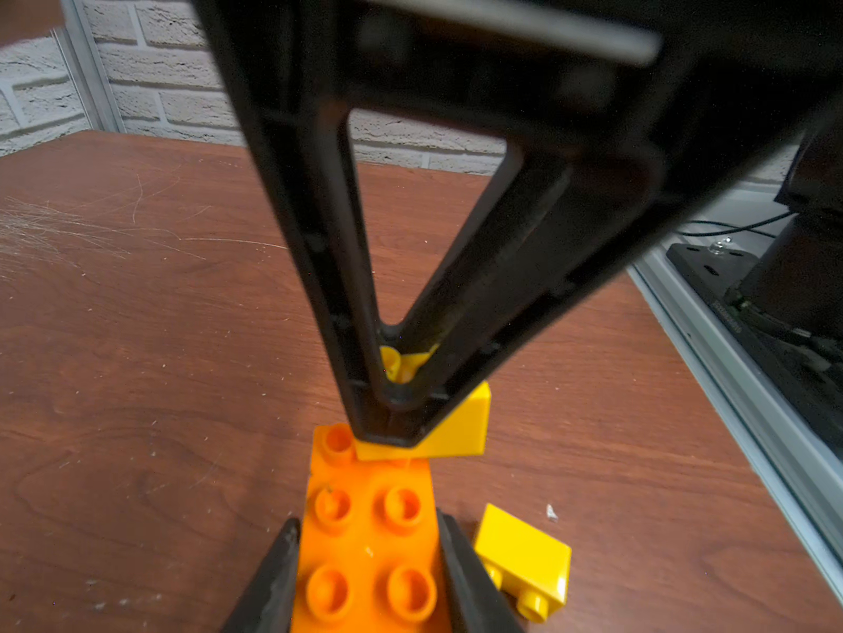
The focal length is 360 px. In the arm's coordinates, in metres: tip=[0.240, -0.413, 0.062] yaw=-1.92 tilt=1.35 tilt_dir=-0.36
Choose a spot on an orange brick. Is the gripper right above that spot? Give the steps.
Orange brick: at (370, 563)
Where the gripper would land: (372, 527)
Error right in the image ≈ -0.001 m
Error up in the image ≈ -0.010 m
Image right, in the arm's axes = (cos(yaw), sin(yaw)) = (cos(-1.92), sin(-1.92)) = (-0.342, -0.940)
Image up, in the arm's axes = (-sin(yaw), cos(yaw)) = (0.940, -0.342)
Move = error right × image right + error up × image up = -0.001 × (-0.342, -0.940) + (-0.010) × (0.940, -0.342) = (-0.009, 0.004) m
Goal = tip + move = (0.240, -0.413) + (-0.009, 0.004) = (0.231, -0.409) m
Length of the move = √((-0.009)² + 0.004²) = 0.010 m
Lined up (within 0.02 m)? 0.010 < 0.02, so yes
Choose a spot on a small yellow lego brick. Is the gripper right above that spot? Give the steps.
Small yellow lego brick: at (525, 559)
Where the gripper would land: (372, 527)
Error right in the image ≈ 0.054 m
Error up in the image ≈ 0.006 m (as if seen from straight overhead; perspective puts the point's pixel below the landing spot)
Image right, in the arm's axes = (cos(yaw), sin(yaw)) = (cos(-1.92), sin(-1.92)) = (-0.342, -0.940)
Image up, in the arm's axes = (-sin(yaw), cos(yaw)) = (0.940, -0.342)
Move = error right × image right + error up × image up = 0.054 × (-0.342, -0.940) + 0.006 × (0.940, -0.342) = (-0.013, -0.053) m
Goal = tip + move = (0.240, -0.413) + (-0.013, -0.053) = (0.227, -0.466) m
Length of the move = √((-0.013)² + (-0.053)²) = 0.055 m
Lined up (within 0.02 m)? 0.055 ≥ 0.02, so no
